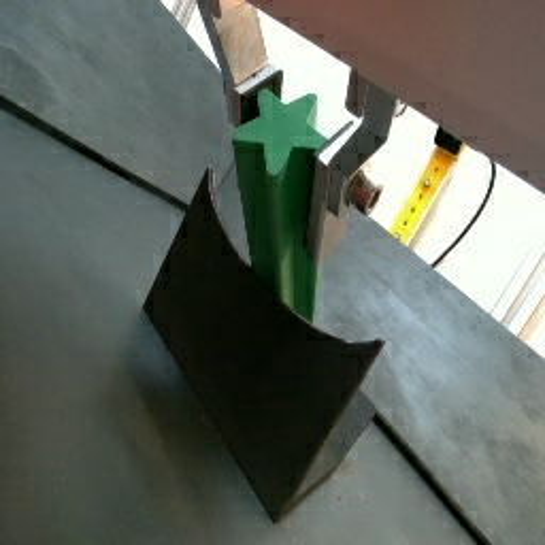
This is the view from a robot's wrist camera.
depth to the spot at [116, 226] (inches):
10
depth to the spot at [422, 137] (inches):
23
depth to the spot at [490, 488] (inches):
12
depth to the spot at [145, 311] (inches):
8
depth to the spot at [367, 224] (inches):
20
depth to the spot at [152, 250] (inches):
11
